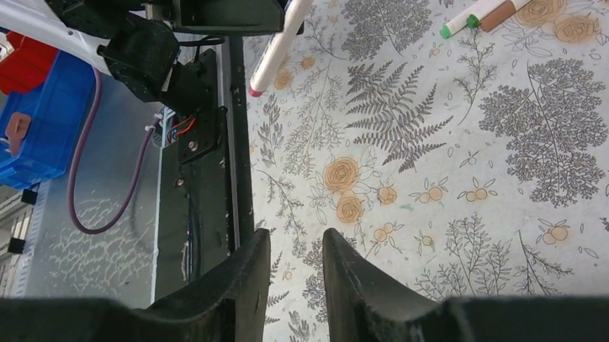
Q1. Left/right offset of the white marker near (275, 52) with respect to the end effector? Use a full sentence.
A1. Taken left-right from the claw, the white marker near (275, 52) is located 1.4 centimeters to the left.

Q2. How far does the TCP still need to travel forward to reach the level of the white marker near (275, 52)? Use a full sentence.
A2. Depth-wise, along the approach, the white marker near (275, 52) lies in front of the fingers by 13.3 centimeters.

